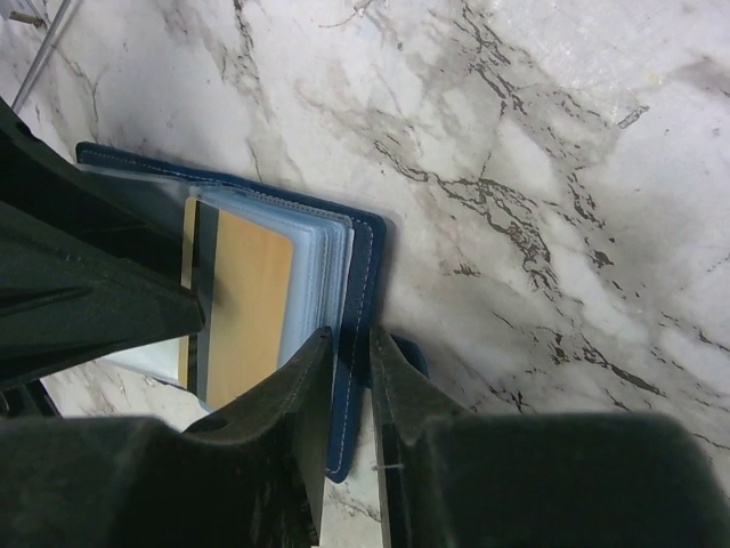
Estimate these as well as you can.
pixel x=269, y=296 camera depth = 0.156m.
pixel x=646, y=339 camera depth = 0.112m.
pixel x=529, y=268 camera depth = 0.123m.
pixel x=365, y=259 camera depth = 0.144m.
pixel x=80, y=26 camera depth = 0.202m.
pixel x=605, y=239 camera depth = 0.112m.
